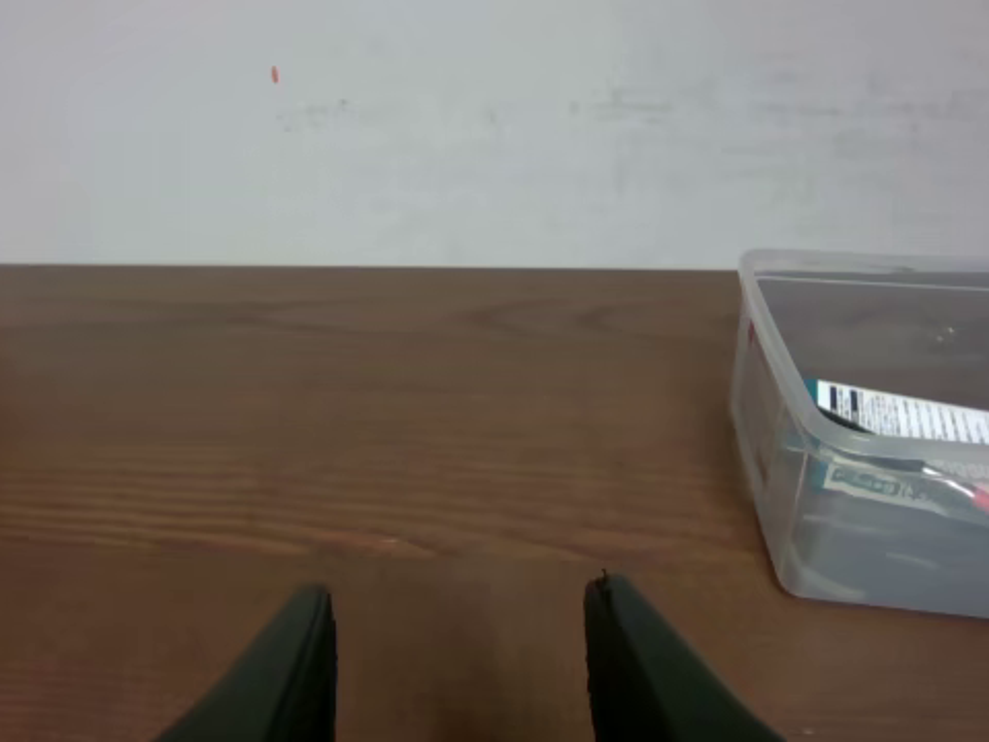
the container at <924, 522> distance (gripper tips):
23.3 centimeters.
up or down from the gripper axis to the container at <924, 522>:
Down.
